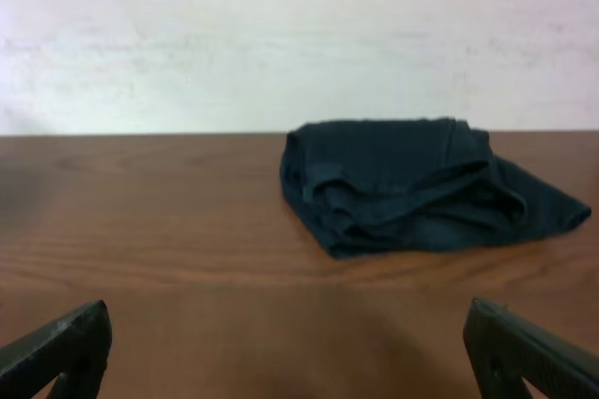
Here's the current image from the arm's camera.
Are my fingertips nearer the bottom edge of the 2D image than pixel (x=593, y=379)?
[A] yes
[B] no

[B]

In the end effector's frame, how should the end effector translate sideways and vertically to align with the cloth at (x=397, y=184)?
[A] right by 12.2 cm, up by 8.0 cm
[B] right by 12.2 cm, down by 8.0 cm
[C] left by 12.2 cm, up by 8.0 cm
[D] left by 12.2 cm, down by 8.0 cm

[B]

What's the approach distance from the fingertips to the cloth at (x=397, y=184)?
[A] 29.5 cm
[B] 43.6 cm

[A]

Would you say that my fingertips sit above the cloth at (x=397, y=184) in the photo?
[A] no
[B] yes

[A]

